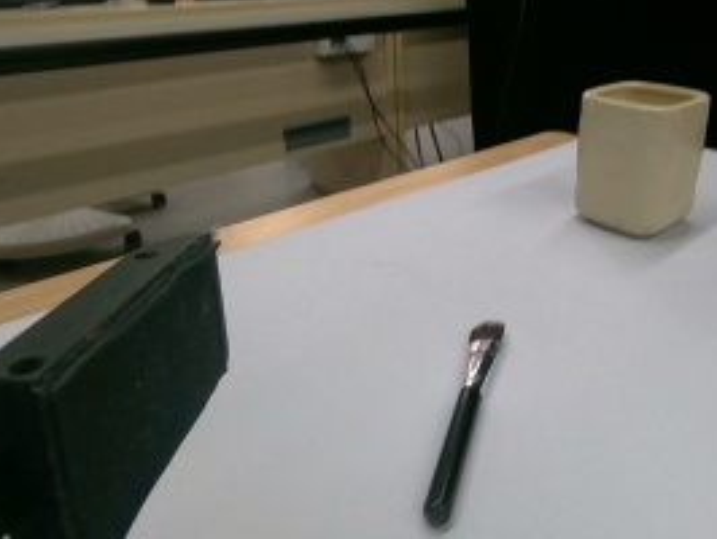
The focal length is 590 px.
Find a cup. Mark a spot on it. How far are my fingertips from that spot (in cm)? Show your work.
Where the fingertips would meet: pixel (492, 254), depth ~ 11.4 cm
Cup: pixel (642, 128), depth ~ 43.2 cm
Forward = object depth - fingertip depth = 43.2 - 11.4 = 31.8 cm
Right of the fingertips ~ 13.8 cm
Down from the fingertips ~ -7.2 cm
Straight-line distance = sqrt(forward**2 + right**2 + down**2) = sqrt(31.8**2 + 13.8**2 + (-7.2)**2) = 35.4 cm
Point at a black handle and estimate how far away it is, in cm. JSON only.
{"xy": [448, 472], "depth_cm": 24.7}
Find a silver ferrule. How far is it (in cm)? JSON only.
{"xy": [483, 349], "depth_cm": 32.8}
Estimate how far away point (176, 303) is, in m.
0.078
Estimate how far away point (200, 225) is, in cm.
197.8
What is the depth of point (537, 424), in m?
0.285
